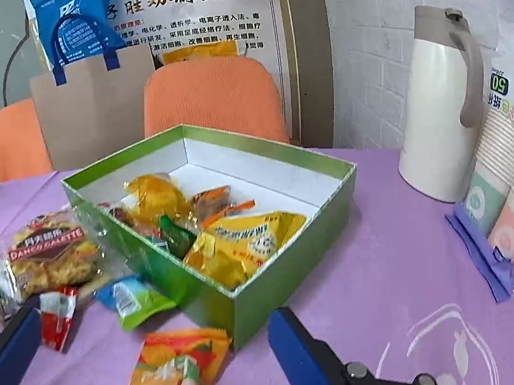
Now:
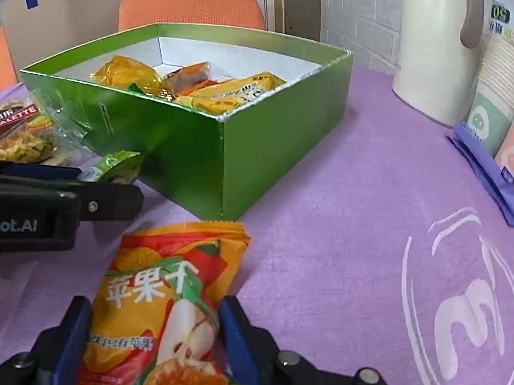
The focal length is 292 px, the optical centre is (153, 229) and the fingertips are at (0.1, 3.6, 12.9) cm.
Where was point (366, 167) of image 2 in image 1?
[360, 284]
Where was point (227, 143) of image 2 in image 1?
[237, 310]
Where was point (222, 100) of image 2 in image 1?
[238, 247]
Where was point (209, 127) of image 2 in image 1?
[226, 299]
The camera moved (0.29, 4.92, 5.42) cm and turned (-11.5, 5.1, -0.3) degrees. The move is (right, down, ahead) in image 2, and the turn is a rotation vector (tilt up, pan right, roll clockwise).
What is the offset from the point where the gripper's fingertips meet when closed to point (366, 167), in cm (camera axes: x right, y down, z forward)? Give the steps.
Match in image 1: (360, 284)
Lens distortion: too large to triangulate
Depth by eye ≈ 17.7 cm
Right of the camera ≈ 16.5 cm
Down from the camera ≈ -4.8 cm
From the fingertips = (right, down, depth) - fingertips = (16.5, -4.8, 17.7) - (0.1, 3.6, 12.9) = (16.4, -8.4, 4.8) cm
Between the fingers? no
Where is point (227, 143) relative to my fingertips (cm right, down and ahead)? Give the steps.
Match in image 1: (237, 310)
Lens distortion: too large to triangulate
Depth by eye ≈ 11.8 cm
Right of the camera ≈ 3.2 cm
Down from the camera ≈ -3.7 cm
From the fingertips = (right, down, depth) - fingertips = (3.2, -3.7, 11.8) - (0.1, 3.6, 12.9) = (3.1, -7.3, -1.1) cm
Between the fingers? no
